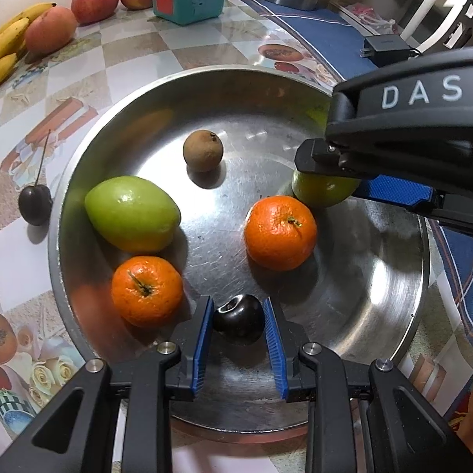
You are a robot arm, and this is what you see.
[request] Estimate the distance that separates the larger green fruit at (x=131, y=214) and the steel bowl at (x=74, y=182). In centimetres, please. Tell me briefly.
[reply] My estimate is 4.4cm.
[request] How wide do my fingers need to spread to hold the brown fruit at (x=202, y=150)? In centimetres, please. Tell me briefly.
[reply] Around 2.4cm, I'd say.
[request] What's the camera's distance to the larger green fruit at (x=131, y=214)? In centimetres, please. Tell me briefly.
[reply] Maybe 10.6cm.
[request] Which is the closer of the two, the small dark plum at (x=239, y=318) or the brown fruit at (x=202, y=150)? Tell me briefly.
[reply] Looks like the small dark plum.
